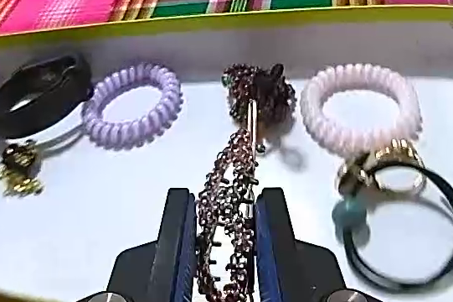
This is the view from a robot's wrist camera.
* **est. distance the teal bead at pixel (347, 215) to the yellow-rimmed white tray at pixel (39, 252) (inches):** 5.2
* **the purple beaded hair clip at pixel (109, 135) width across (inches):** 2.1
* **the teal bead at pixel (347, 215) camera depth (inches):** 7.3
